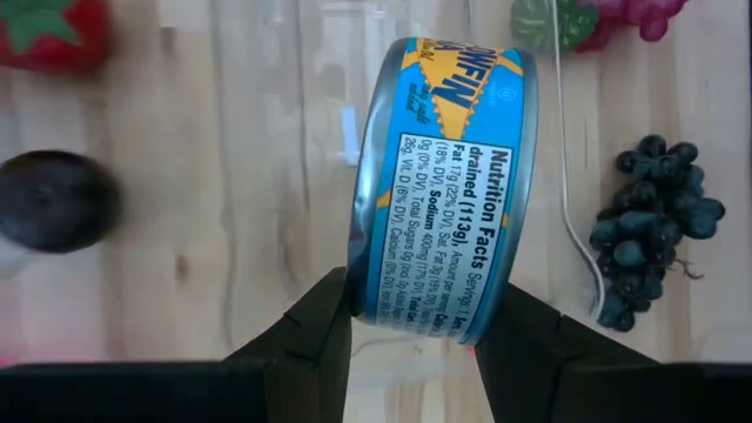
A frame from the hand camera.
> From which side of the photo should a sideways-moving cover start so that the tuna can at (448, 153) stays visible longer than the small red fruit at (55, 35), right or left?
left
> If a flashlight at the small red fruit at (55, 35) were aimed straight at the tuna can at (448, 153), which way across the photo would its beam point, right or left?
right
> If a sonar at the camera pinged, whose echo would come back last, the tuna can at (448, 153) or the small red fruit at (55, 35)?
the small red fruit
